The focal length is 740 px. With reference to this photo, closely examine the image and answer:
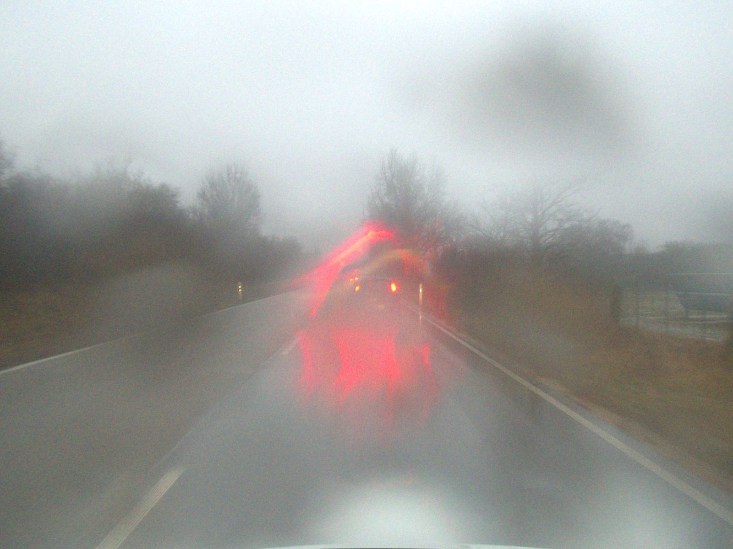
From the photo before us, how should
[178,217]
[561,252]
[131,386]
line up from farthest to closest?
[178,217]
[561,252]
[131,386]

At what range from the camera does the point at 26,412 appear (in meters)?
8.01

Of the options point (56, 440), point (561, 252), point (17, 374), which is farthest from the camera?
point (561, 252)

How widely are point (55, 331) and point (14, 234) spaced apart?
13.2ft

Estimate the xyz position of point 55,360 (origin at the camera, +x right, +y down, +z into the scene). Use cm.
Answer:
(-535, 142, 1278)

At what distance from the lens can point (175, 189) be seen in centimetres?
3969

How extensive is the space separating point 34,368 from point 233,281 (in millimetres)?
26136

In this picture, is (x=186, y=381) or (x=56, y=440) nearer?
(x=56, y=440)

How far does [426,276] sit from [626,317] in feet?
59.2

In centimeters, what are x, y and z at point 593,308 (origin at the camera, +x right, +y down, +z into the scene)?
(674, 97, 2191)

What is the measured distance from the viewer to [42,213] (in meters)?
24.8

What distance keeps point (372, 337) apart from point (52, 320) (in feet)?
29.9

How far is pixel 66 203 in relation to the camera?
87.1 ft

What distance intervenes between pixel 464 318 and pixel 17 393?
1700 cm

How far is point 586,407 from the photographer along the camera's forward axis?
30.1 ft

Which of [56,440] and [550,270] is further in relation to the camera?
[550,270]

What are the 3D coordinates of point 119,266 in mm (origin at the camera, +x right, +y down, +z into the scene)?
(-9965, -319, 29929)

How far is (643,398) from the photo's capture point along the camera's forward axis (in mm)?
9274

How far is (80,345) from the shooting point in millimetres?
15176

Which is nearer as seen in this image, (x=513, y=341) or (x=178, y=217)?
(x=513, y=341)

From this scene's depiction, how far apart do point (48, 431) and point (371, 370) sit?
15975 mm

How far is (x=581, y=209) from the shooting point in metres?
29.1

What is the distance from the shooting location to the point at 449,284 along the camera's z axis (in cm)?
4718
